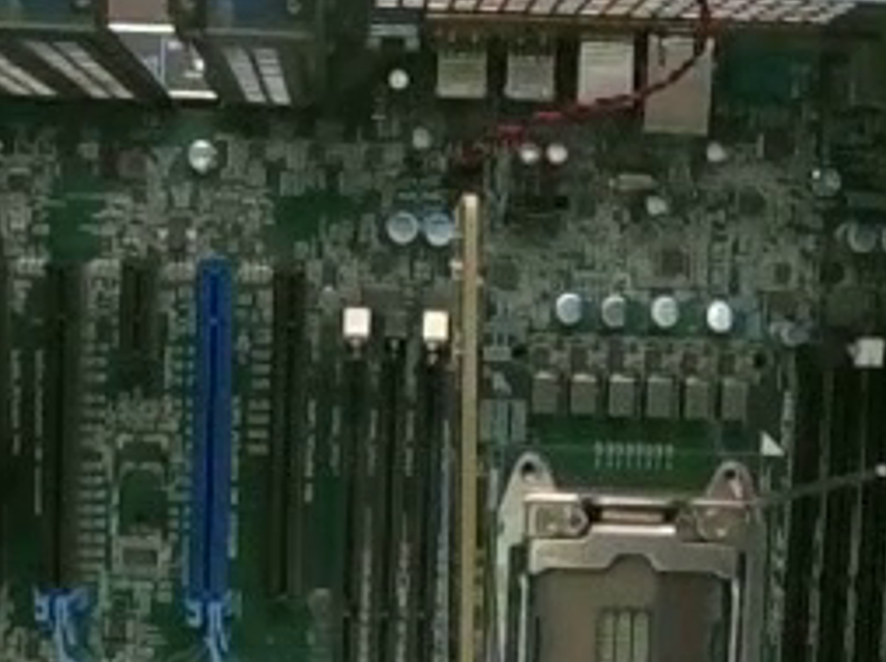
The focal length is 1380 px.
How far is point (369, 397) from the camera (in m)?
0.38
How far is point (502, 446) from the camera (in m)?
0.38
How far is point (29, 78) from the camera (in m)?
0.34
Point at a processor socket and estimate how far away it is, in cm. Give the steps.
Position in the image: (632, 590)
Opposite edges: (498, 622), (757, 631)
Size in the image = √((757 − 498)² + (631 − 622)²) = 259 px
Real size ≈ 7.2 cm
Depth = focal length × real size / size in the image = 1380 × 7.2 / 259 = 38.4 cm
